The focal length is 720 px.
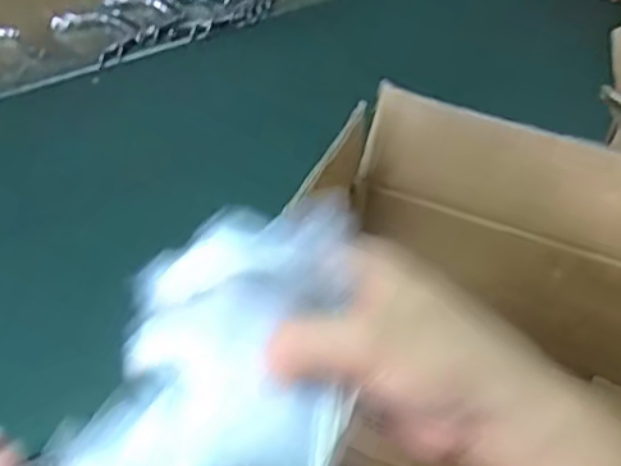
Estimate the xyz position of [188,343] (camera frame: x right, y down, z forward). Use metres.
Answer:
(-0.050, 0.046, 0.291)

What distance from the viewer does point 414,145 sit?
0.558 metres

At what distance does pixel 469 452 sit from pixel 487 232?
0.316 metres

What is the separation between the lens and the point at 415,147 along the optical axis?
0.558 meters

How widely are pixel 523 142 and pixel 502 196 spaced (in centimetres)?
4.3

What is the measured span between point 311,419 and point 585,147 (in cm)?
33.9

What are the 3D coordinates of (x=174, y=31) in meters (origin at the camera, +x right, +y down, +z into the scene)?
(-0.184, -0.265, 1.018)

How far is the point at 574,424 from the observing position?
0.856 feet

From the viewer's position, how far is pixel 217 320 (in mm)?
293

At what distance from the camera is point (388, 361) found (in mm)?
258

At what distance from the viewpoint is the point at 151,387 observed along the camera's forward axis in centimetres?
29.0

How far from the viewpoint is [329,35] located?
42.25 inches

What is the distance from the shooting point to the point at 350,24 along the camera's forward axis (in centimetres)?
108.6

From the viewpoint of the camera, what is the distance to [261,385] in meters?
0.281

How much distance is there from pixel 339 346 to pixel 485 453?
7.3 cm

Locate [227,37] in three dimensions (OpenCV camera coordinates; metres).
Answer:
(-0.114, -0.259, 1.026)
